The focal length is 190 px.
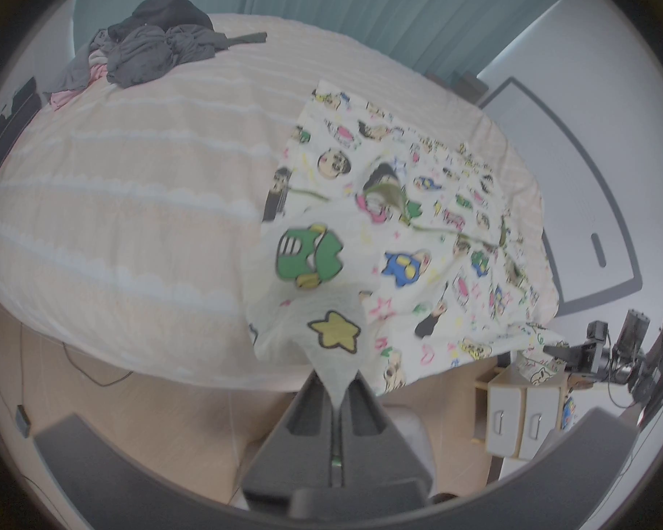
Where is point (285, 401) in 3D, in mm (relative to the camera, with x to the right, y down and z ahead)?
(-126, 371, 436)

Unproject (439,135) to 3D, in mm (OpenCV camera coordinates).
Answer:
(281, -340, 388)

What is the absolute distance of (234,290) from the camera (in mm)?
130

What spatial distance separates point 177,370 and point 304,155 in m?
0.242

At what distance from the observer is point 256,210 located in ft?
0.502

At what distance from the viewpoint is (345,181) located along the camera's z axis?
0.199 metres

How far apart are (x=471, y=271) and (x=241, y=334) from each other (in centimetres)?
29.3

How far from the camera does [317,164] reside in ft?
0.631

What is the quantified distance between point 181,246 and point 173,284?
1.17 inches

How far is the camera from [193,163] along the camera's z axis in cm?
14.3

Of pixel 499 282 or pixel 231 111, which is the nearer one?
pixel 231 111

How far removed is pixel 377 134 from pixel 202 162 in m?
0.247

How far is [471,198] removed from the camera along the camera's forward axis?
0.322 m

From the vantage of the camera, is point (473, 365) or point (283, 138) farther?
point (473, 365)

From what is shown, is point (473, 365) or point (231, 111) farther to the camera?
point (473, 365)

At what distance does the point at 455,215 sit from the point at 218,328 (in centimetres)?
34.2

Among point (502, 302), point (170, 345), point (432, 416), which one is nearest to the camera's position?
point (170, 345)

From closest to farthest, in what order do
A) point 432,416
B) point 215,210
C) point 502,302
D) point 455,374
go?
point 215,210 → point 502,302 → point 432,416 → point 455,374

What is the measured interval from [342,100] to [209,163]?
253mm

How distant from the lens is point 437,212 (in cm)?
24.3

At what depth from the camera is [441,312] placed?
19.8 cm

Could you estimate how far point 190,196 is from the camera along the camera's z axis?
0.441 feet

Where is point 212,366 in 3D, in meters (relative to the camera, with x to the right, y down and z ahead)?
(-0.093, 0.079, 0.122)
